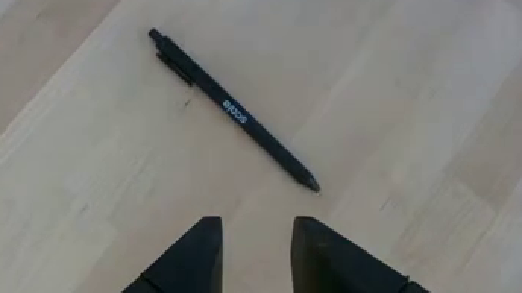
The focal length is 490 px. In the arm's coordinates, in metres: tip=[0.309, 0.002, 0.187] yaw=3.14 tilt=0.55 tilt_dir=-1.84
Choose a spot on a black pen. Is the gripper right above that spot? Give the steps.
Black pen: at (234, 110)
Where the gripper would land: (181, 245)
Error right in the image ≈ 0.033 m
Error up in the image ≈ 0.085 m
Image right, in the arm's axes = (cos(yaw), sin(yaw)) = (cos(3.14), sin(3.14)) = (-1.000, 0.002)
Image up, in the arm's axes = (-sin(yaw), cos(yaw)) = (-0.002, -1.000)
Move = error right × image right + error up × image up = 0.033 × (-1.000, 0.002) + 0.085 × (-0.002, -1.000) = (-0.033, -0.085) m
New position = tip + move = (0.309, 0.002) + (-0.033, -0.085) = (0.276, -0.083) m
Length of the move = √((-0.033)² + (-0.085)²) = 0.091 m
Lined up (within 0.02 m)? 0.091 ≥ 0.02, so no
